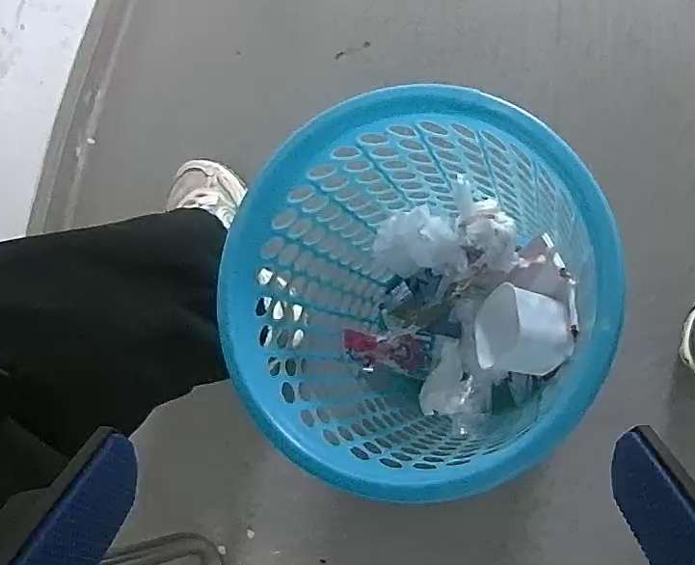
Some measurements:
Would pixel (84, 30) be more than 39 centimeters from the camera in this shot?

Yes.

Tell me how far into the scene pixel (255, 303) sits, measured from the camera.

Approximately 43.1 centimeters.

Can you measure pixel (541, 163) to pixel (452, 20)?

Approximately 39.4 centimeters.

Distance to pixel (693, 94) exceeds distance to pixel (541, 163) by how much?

Approximately 17.8 centimeters.

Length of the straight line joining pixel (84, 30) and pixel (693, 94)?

Approximately 89.2 centimeters.

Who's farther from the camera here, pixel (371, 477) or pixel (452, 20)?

Pixel (452, 20).

